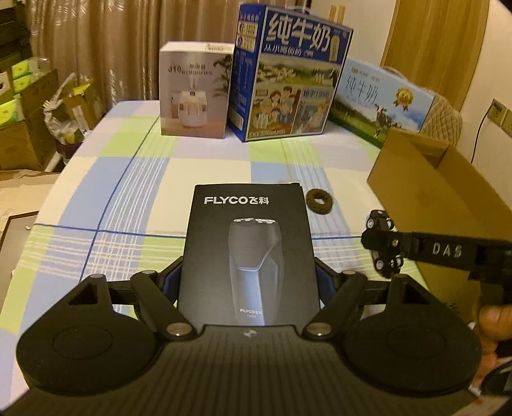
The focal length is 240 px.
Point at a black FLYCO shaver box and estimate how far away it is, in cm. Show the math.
Pixel: (248, 270)
Endpoints: (183, 257), (313, 257)
Apparent size = 313 − 183 = 130 px
Actual size ≈ 7.3 cm
Distance = focal length × actual size ÷ apparent size = 240 × 7.3 ÷ 130 = 13.5 cm
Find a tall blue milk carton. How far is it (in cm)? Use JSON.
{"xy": [288, 57], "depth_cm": 37.5}
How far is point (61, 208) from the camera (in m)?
0.284
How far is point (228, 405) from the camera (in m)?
0.035
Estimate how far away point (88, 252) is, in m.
0.249
